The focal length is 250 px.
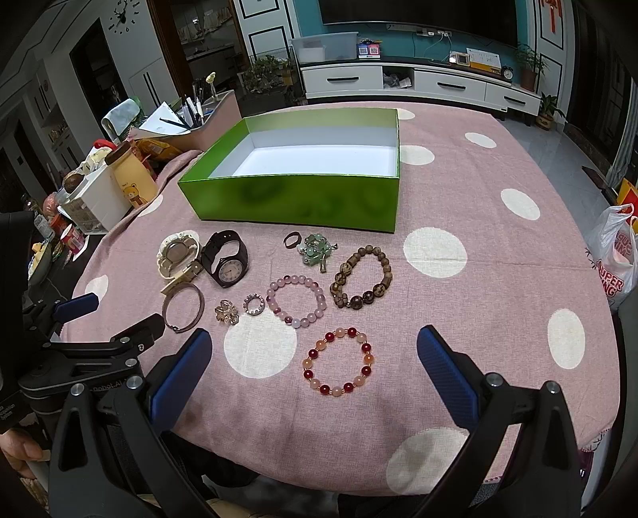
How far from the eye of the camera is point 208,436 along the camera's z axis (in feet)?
0.52

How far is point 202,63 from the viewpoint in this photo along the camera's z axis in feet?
6.98

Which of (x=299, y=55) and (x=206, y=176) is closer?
(x=206, y=176)

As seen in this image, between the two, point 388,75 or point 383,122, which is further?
point 388,75

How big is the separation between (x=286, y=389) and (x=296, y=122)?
0.39 meters

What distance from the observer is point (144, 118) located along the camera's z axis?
1.708 ft

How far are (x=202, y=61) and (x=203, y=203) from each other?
3309mm

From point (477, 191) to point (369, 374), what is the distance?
0.931 feet

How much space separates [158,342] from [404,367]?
252 millimetres

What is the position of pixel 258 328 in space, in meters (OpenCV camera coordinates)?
(-0.053, 0.066, 0.219)

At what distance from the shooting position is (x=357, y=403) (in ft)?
0.54

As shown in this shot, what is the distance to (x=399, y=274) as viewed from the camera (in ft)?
0.75

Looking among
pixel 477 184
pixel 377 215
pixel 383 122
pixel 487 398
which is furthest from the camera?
pixel 383 122

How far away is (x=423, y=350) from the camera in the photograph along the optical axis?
4.07 inches

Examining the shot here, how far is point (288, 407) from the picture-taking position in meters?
0.17

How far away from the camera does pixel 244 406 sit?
17.5cm

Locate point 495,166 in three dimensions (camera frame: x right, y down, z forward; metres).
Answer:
(0.306, -0.156, 0.314)

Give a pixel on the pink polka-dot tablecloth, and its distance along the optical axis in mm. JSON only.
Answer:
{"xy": [459, 167], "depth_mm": 319}
